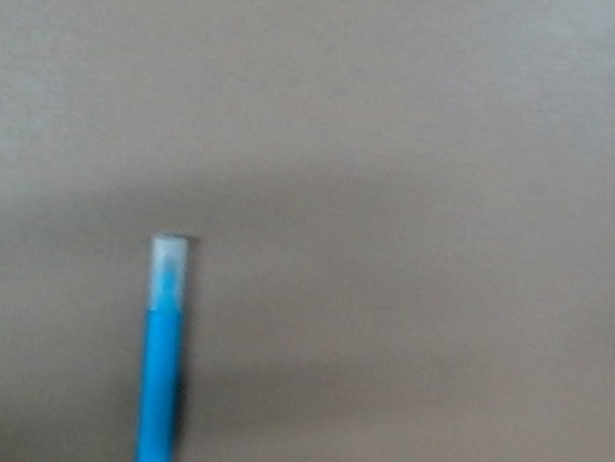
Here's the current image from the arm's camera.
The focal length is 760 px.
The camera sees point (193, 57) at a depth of 0.357 meters.
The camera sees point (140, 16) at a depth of 0.358 meters.
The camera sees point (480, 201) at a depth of 0.349 meters.
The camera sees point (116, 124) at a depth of 0.368 meters.
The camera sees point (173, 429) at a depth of 0.390 meters.
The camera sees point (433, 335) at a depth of 0.362 meters.
